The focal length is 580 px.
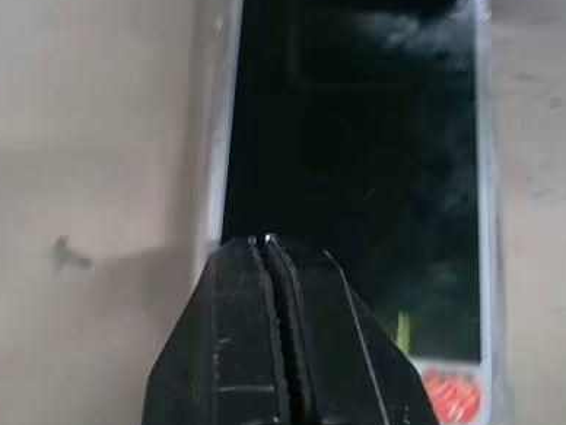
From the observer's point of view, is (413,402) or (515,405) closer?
(413,402)

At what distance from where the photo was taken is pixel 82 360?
0.101 m

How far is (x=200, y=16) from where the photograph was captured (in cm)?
13.0

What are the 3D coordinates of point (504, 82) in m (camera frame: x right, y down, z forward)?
(0.050, -0.030, 0.140)

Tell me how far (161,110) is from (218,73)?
15mm

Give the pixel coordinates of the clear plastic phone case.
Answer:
(215, 104)

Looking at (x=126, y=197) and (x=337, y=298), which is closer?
(x=337, y=298)

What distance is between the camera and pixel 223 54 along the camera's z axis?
12.5 centimetres

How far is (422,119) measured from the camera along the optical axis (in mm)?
127

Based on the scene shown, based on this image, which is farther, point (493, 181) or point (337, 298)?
point (493, 181)

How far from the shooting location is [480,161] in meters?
0.128

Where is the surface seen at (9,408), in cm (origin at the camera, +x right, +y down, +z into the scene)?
(-4.8, 3.5, 9.6)

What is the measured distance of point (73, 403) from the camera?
9.8 centimetres

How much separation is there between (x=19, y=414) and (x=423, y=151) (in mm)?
94

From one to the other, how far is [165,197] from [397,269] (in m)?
0.048

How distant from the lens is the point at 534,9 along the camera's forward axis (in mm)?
148

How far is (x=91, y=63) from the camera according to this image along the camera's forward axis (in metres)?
0.122

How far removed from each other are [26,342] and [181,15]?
0.078 metres
